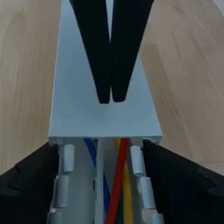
Q1. hey which is further back, the point at (214,112) or the point at (150,174)
A1. the point at (214,112)

Q2. What's farther from the viewpoint: the point at (61,61) or the point at (217,159)?
A2. the point at (217,159)

Q3. How far away does the point at (119,113) sit from the point where this was shot? Answer in inches.
A3. 4.2 inches

Q4. Compare the point at (196,94) with the point at (56,179): which one is closer to the camera?
A4. the point at (56,179)

Q5. Distance from the point at (217,159) to the point at (150,174)? Answer in inches.
A5. 3.2 inches

Q6. What is the distance between the point at (214,112) and the point at (56,179), measured point to point? Answer in inches.
A6. 5.5 inches

